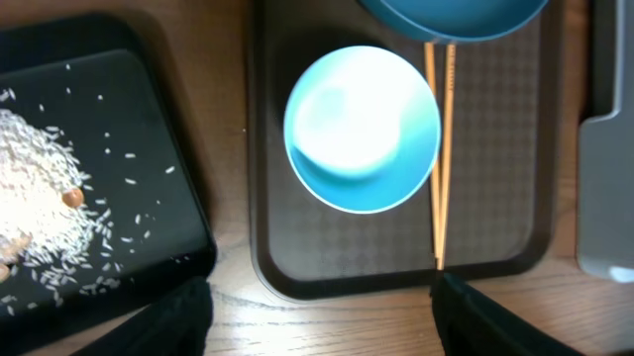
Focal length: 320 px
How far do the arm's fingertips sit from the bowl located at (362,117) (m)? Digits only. 0.204
